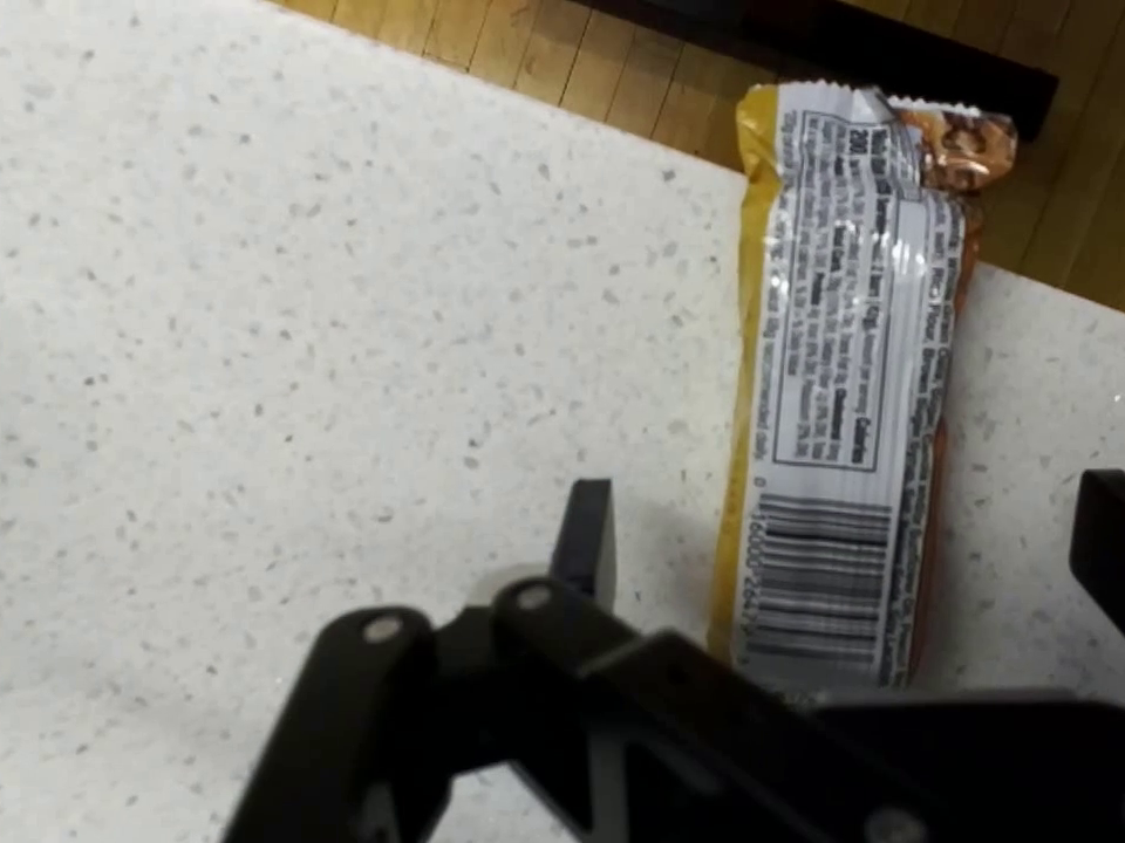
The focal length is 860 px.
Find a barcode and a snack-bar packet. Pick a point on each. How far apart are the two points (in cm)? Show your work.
Barcode: pixel (819, 557), depth ~ 16.2 cm
Snack-bar packet: pixel (866, 162), depth ~ 16.5 cm
Difference in the image plane ~ 7.7 cm
Depth difference = 16.5 - 16.2 = 0.3 cm
Total distance = sqrt(difference in the image plane**2 + depth difference**2) = sqrt(7.7**2 + 0.3**2) = 7.7 cm
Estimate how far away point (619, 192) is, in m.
0.183
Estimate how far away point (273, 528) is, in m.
0.193
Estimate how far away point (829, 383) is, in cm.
15.8
